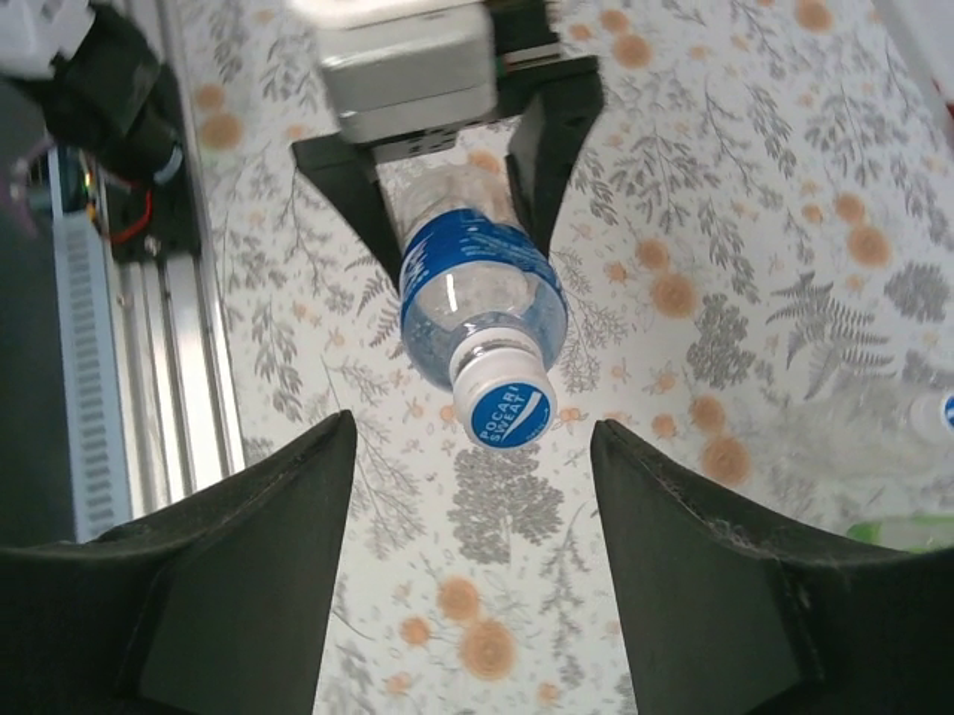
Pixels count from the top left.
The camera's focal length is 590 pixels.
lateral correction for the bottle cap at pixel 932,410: right
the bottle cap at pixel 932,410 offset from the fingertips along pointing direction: 4 inches
